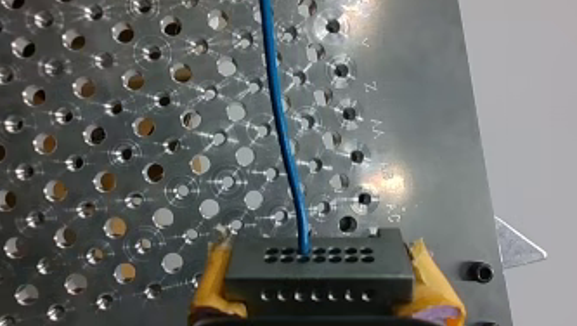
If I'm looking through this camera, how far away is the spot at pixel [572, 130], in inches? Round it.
Maybe 11 inches.
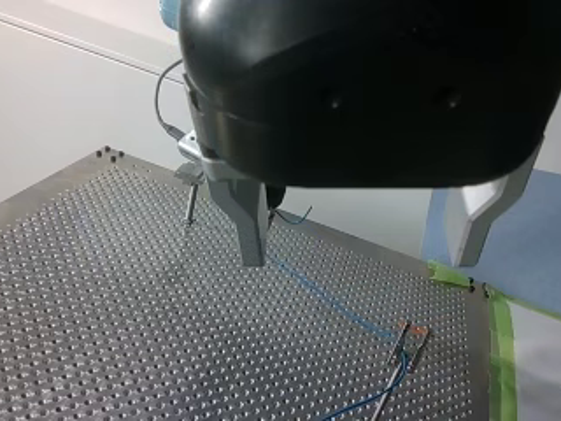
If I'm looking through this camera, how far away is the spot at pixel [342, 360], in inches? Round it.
Maybe 29 inches.
